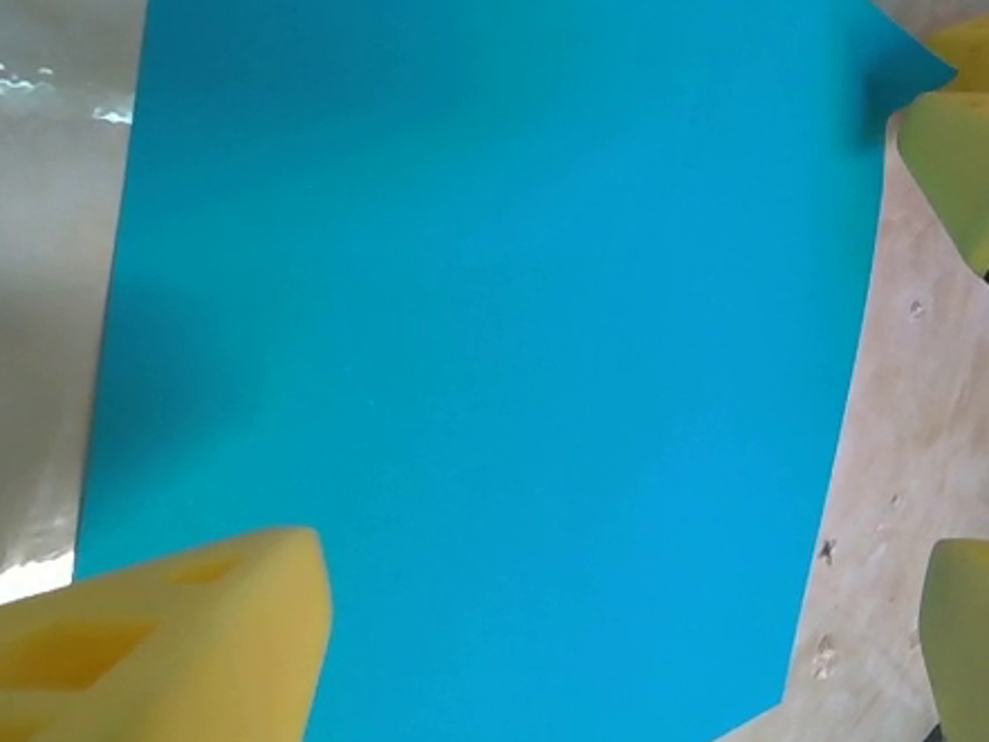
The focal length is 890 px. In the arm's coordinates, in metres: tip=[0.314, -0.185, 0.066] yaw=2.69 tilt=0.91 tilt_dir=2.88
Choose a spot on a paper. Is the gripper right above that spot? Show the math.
Paper: at (478, 267)
Going straight down, the gripper lands at: (345, 429)
Gap right in the picture ≈ 0.025 m
Gap up in the picture ≈ 0.018 m
Picture right, in the arm's axes = (cos(yaw), sin(yaw)) = (cos(2.69), sin(2.69)) = (-0.900, 0.436)
Picture up, in the arm's axes = (-sin(yaw), cos(yaw)) = (-0.436, -0.900)
Move = gap right × picture right + gap up × picture up = 0.025 × (-0.900, 0.436) + 0.018 × (-0.436, -0.900) = (-0.030, -0.005) m
New position = tip + move = (0.314, -0.185) + (-0.030, -0.005) = (0.284, -0.190) m
Length of the move = √((-0.030)² + (-0.005)²) = 0.030 m
Lined up (within 0.02 m)? 0.030 ≥ 0.02, so no
